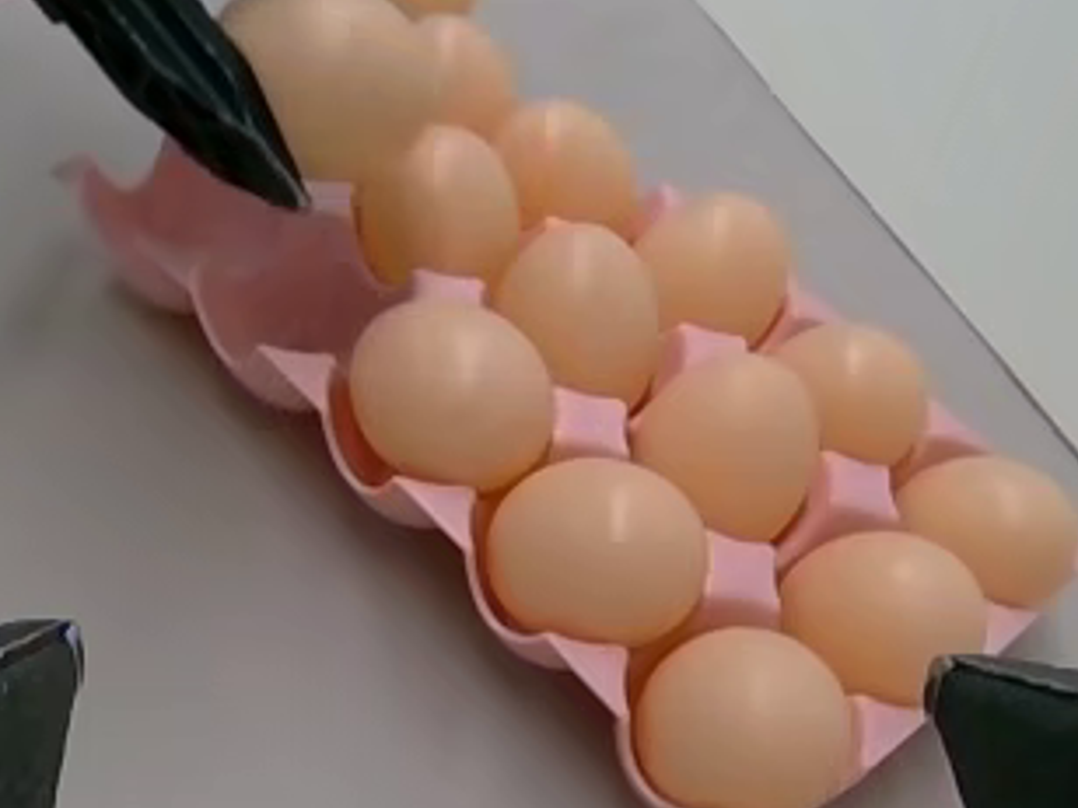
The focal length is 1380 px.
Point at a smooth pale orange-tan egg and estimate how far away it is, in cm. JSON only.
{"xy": [740, 711], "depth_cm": 25.8}
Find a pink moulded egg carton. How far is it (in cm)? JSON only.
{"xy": [274, 281], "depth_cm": 33.0}
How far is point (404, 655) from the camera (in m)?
0.30
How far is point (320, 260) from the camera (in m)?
0.33
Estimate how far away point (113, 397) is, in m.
0.33
